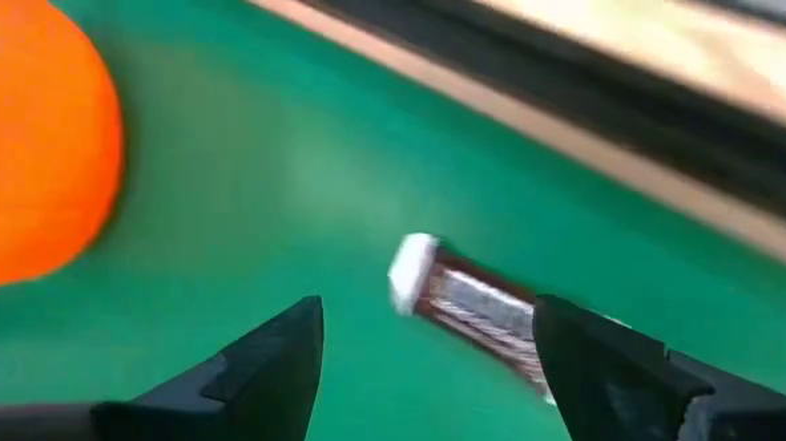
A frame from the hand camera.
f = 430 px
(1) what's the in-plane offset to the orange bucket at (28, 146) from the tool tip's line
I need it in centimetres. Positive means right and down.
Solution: [-16.3, -3.0]
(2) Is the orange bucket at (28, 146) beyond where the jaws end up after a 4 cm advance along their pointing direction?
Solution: yes
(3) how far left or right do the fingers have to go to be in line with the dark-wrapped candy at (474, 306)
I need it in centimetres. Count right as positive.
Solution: +1.6
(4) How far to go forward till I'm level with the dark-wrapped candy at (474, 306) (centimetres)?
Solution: 3.3
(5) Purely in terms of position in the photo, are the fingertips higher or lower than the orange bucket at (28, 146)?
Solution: lower
